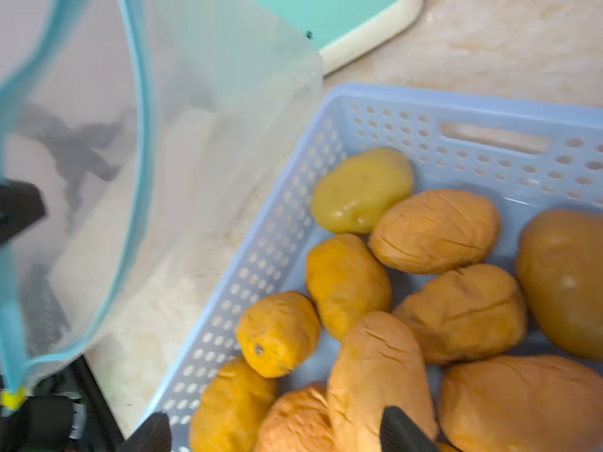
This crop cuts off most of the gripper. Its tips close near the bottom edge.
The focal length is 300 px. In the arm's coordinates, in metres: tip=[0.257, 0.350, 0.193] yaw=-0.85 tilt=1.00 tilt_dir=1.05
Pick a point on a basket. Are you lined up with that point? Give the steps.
Basket: pixel (539, 156)
Spot straight below the gripper: (351, 424)
Error right in the picture ≈ 0.138 m
Error up in the picture ≈ 0.151 m
Picture right, in the arm's axes = (cos(yaw), sin(yaw)) = (cos(-0.85), sin(-0.85)) = (0.660, -0.751)
Picture up, in the arm's axes = (-sin(yaw), cos(yaw)) = (0.751, 0.660)
Move = error right × picture right + error up × picture up = 0.138 × (0.660, -0.751) + 0.151 × (0.751, 0.660) = (0.204, -0.004) m
New position = tip + move = (0.257, 0.350) + (0.204, -0.004) = (0.461, 0.346) m
Distance to move = √(0.204² + (-0.004)²) = 0.204 m
Lined up (within 0.02 m)? 0.204 ≥ 0.02, so no
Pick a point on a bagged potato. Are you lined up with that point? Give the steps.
Bagged potato: pixel (465, 314)
Spot straight below the gripper: (351, 424)
Error right in the picture ≈ 0.072 m
Error up in the picture ≈ 0.058 m
Picture right, in the arm's axes = (cos(yaw), sin(yaw)) = (cos(-0.85), sin(-0.85)) = (0.660, -0.751)
Picture up, in the arm's axes = (-sin(yaw), cos(yaw)) = (0.751, 0.660)
Move = error right × picture right + error up × picture up = 0.072 × (0.660, -0.751) + 0.058 × (0.751, 0.660) = (0.091, -0.016) m
New position = tip + move = (0.257, 0.350) + (0.091, -0.016) = (0.348, 0.334) m
Distance to move = √(0.091² + (-0.016)²) = 0.092 m
Lined up (within 0.02 m)? 0.092 ≥ 0.02, so no
